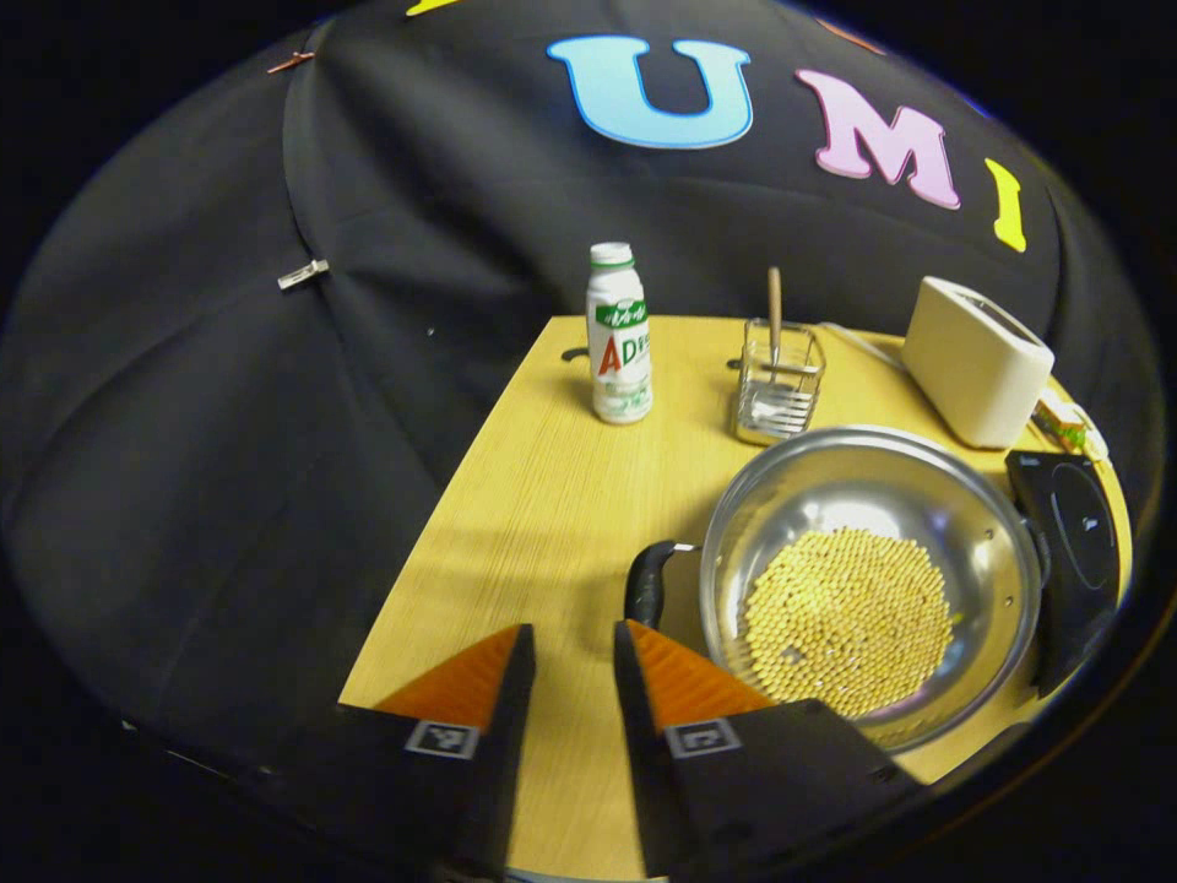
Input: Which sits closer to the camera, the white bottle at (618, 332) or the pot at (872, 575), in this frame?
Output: pot
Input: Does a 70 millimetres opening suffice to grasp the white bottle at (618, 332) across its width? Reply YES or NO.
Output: YES
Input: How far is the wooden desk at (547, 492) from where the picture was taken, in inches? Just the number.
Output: 12.6
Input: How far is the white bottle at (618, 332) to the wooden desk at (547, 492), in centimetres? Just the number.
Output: 16.4
